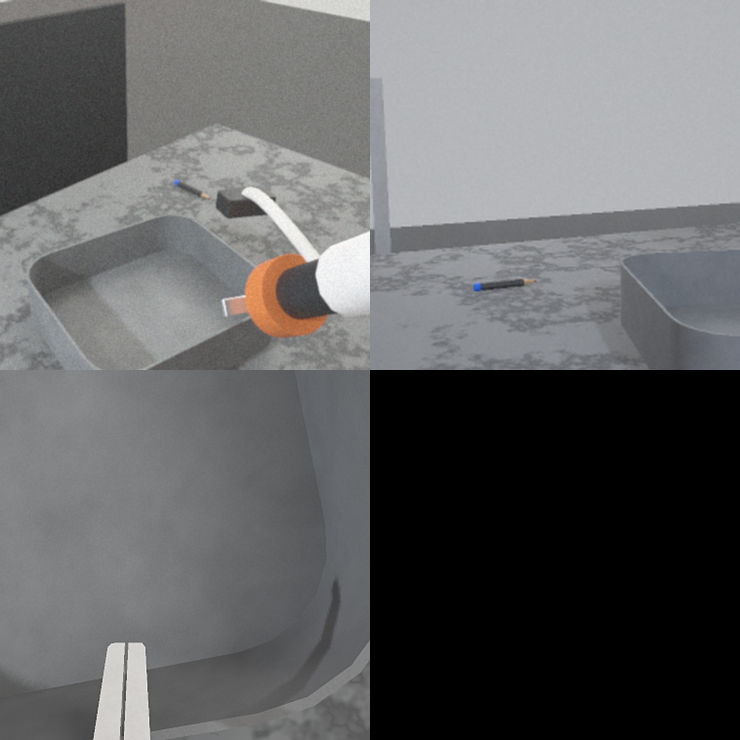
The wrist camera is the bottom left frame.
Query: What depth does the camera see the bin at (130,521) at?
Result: Roughly 17.9 cm.
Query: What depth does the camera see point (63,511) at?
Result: Roughly 18.0 cm.
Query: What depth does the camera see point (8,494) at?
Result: Roughly 18.1 cm.
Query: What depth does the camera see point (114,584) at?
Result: Roughly 18.0 cm.
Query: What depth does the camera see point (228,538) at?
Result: Roughly 17.7 cm.
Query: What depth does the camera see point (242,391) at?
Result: Roughly 17.5 cm.
